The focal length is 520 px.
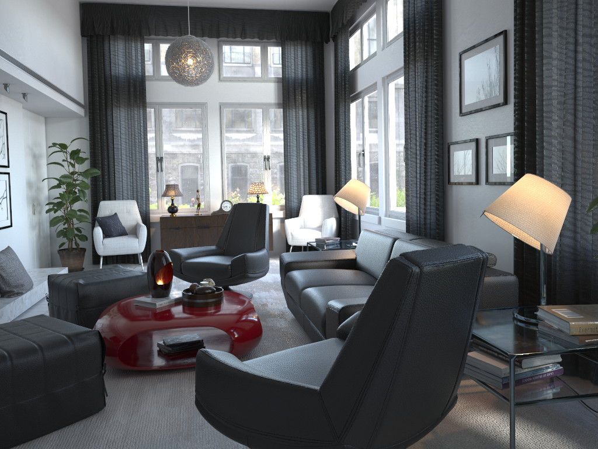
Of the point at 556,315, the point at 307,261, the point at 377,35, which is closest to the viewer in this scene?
the point at 556,315

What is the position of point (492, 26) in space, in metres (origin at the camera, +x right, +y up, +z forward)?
(1.27, 1.16, 3.40)

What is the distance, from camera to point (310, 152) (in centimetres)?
703

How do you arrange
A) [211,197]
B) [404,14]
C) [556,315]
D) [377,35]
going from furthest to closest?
[211,197] → [377,35] → [404,14] → [556,315]

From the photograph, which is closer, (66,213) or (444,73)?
(444,73)

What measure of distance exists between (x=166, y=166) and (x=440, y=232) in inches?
159

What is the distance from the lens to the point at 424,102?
4.23 meters

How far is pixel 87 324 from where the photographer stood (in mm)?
3469

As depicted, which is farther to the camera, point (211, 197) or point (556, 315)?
point (211, 197)

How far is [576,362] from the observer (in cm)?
213

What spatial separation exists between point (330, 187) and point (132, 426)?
17.5ft

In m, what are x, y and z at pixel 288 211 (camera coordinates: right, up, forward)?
(-0.14, -0.11, 7.02)

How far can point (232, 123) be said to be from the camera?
700cm

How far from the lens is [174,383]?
2609mm

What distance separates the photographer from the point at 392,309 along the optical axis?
132 cm

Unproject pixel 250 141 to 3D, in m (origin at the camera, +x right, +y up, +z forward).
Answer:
(-0.66, 0.85, 7.05)

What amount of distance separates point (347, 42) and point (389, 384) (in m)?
5.53

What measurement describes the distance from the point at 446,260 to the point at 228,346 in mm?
2077

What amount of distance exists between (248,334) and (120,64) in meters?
4.89

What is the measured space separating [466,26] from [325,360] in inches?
112

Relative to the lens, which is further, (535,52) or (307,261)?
(307,261)

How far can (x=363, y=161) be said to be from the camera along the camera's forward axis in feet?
20.6

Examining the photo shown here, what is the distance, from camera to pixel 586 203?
8.15ft
